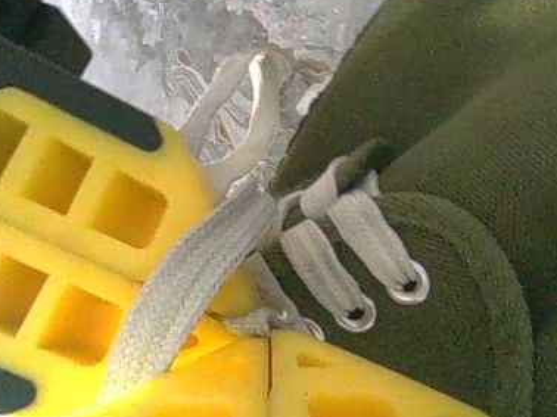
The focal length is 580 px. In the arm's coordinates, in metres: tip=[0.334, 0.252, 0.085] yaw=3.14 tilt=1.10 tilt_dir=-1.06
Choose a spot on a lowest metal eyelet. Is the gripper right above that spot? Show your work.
Lowest metal eyelet: pixel (360, 320)
Going straight down, the gripper lands at: (465, 377)
Offset right in the picture ≈ 0.009 m, after correcting for the viewing angle (in raw pixels, the point is left of the landing spot)
Offset up in the picture ≈ 0.007 m
Picture right, in the arm's axes = (cos(yaw), sin(yaw)) = (cos(3.14), sin(3.14)) = (-1.000, 0.002)
Picture up, in the arm's axes = (-sin(yaw), cos(yaw)) = (-0.002, -1.000)
Move = offset right · picture right + offset up · picture up = 0.009 · (-1.000, 0.002) + 0.007 · (-0.002, -1.000) = (-0.009, -0.007) m
New position = tip + move = (0.334, 0.252) + (-0.009, -0.007) = (0.325, 0.245) m
Length of the move = √((-0.009)² + (-0.007)²) = 0.011 m
Lined up (within 0.02 m)? 0.011 < 0.02, so yes
